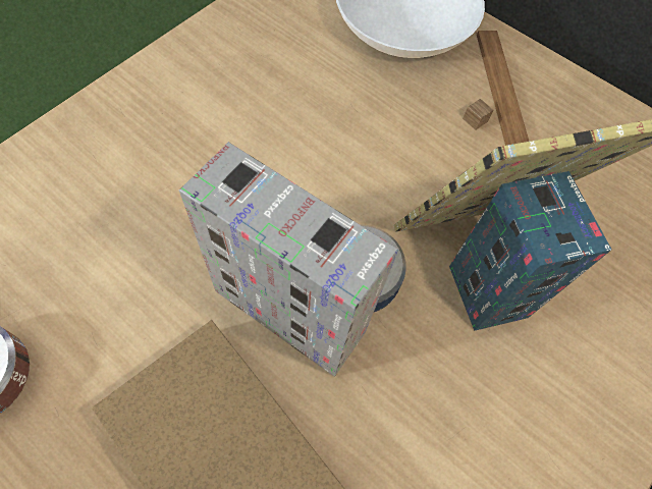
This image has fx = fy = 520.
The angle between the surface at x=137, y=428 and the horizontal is 0 degrees.
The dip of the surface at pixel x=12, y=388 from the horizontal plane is 90 degrees.
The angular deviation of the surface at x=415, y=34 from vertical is 90 degrees.
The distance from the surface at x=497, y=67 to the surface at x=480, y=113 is 10 cm.
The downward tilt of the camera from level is 63 degrees.
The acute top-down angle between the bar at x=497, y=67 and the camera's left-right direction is 87 degrees.
